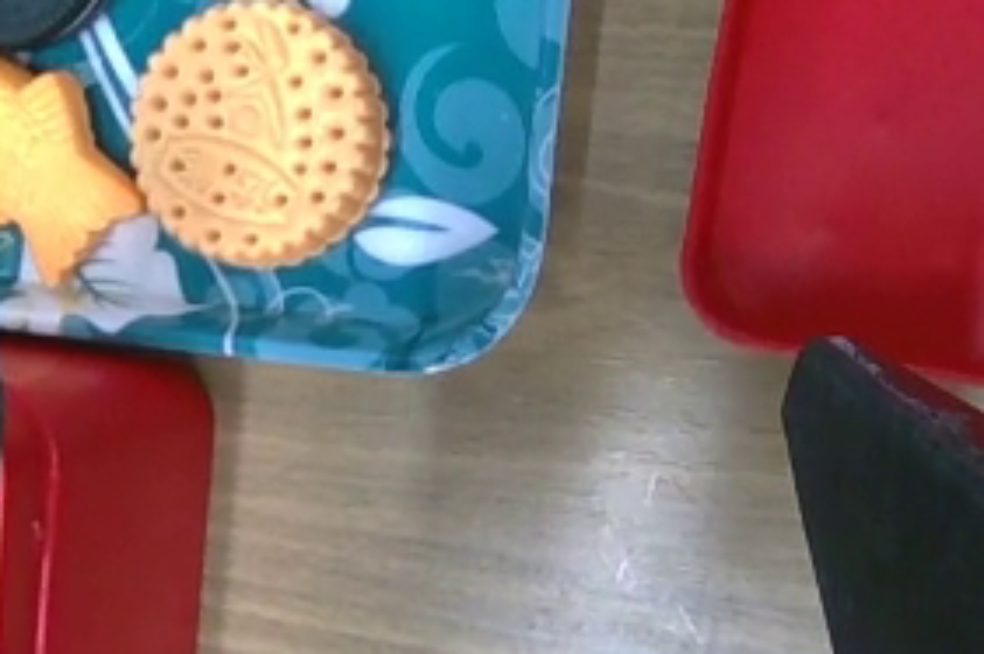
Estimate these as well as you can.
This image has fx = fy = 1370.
Suppose a camera move to centre the round dotted cookie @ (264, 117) is too small. Which side of centre will the round dotted cookie still be on, left or right? Answer: left
Bucketing x into two bins where bin 0 is the right half, which does the round dotted cookie fall in, column 0 or column 1? Answer: column 1
